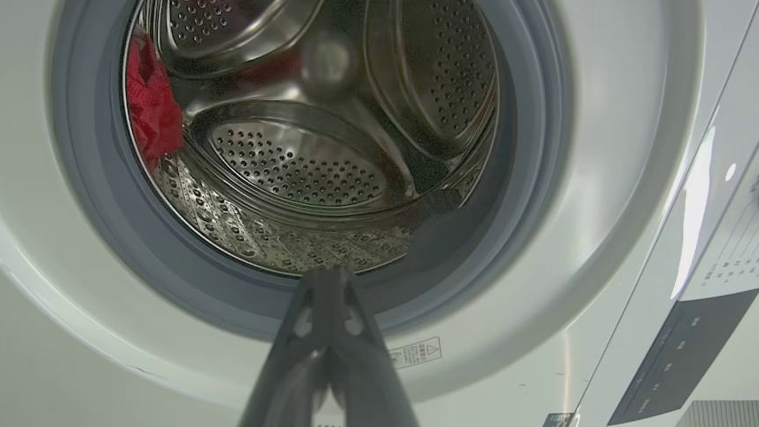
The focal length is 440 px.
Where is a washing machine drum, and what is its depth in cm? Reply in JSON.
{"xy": [368, 156], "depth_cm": 70.8}
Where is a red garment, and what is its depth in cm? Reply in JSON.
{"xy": [155, 112], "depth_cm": 44.5}
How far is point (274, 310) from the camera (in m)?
0.395
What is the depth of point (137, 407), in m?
0.430
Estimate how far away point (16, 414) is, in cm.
45.2
